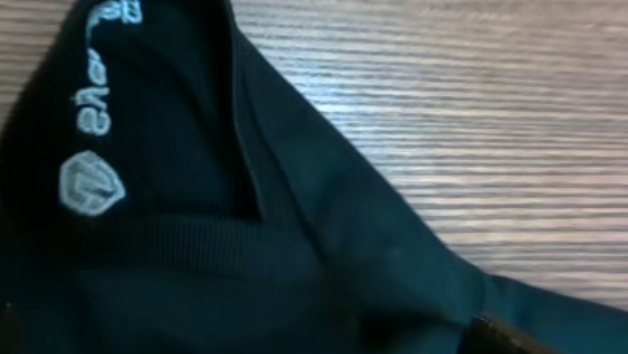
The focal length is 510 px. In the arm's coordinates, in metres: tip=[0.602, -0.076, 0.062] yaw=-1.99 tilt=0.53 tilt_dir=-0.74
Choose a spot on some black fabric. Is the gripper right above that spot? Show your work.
Black fabric: at (255, 301)
Spot straight below the gripper: (208, 274)
Error right in the image ≈ 0.015 m
Error up in the image ≈ -0.010 m
Image right, in the arm's axes = (cos(yaw), sin(yaw)) = (cos(-1.99), sin(-1.99)) = (-0.407, -0.913)
Image up, in the arm's axes = (-sin(yaw), cos(yaw)) = (0.913, -0.407)
Move = error right × image right + error up × image up = 0.015 × (-0.407, -0.913) + (-0.010) × (0.913, -0.407) = (-0.015, -0.010) m
New position = tip + move = (0.602, -0.076) + (-0.015, -0.010) = (0.587, -0.086) m
Length of the move = √((-0.015)² + (-0.010)²) = 0.018 m
Lined up (within 0.02 m)? 0.018 < 0.02, so yes
